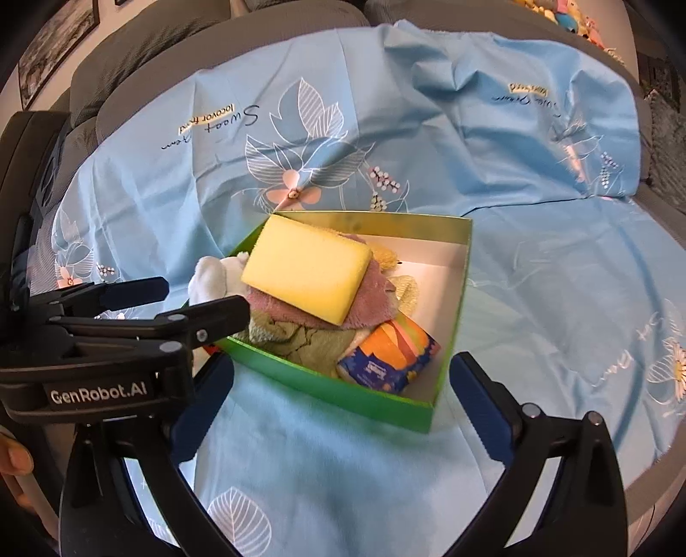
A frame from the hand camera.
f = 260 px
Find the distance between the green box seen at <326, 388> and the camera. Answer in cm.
18 cm.

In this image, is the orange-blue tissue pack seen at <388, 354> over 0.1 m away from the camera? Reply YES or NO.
YES.

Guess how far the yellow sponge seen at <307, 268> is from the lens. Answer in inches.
8 in.

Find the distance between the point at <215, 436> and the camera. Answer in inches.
8 in.

